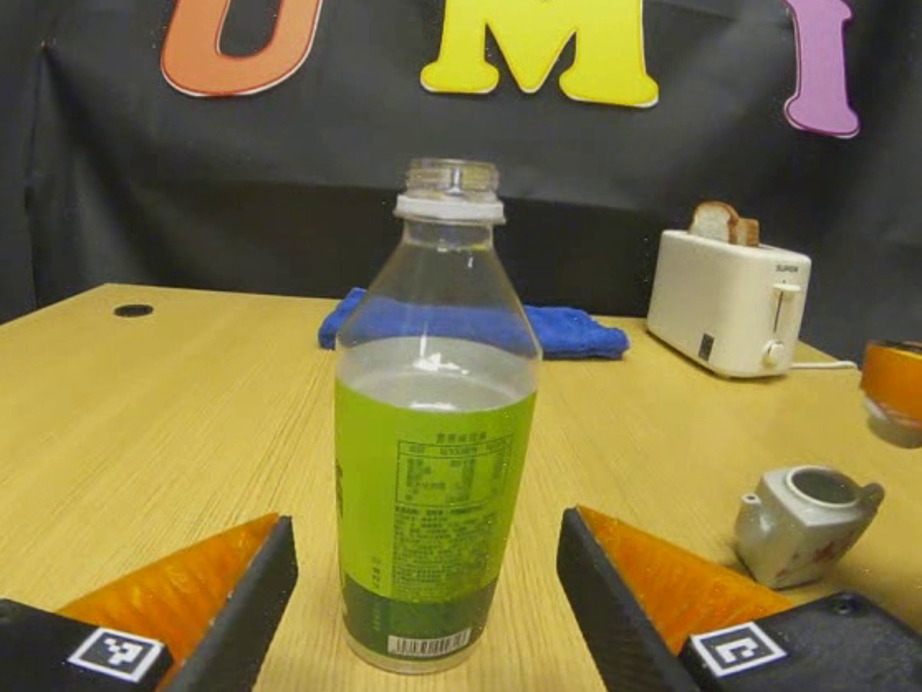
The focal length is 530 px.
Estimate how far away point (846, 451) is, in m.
0.324
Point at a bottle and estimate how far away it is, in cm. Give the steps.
Location: (432, 343)
Endpoints: (334, 413), (530, 418)
Apparent size = √((530 − 334)² + (418 − 413)²) = 196 px
Real size ≈ 5.2 cm
Depth = focal length × real size ÷ apparent size = 530 × 5.2 ÷ 196 = 14.1 cm
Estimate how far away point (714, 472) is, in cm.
31.3
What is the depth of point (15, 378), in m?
0.372
